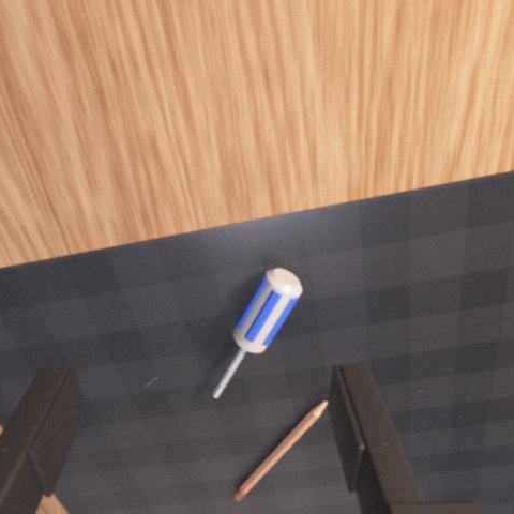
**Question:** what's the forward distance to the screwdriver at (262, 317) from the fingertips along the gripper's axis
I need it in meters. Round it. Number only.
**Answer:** 0.07

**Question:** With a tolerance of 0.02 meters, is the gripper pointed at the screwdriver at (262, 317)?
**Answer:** No

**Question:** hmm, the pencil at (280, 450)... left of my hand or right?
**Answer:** right

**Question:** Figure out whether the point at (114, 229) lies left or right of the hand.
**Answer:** left

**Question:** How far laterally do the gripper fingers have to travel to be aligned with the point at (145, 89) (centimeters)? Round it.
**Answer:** left by 3

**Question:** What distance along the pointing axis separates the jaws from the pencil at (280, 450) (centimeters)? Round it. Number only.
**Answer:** 9

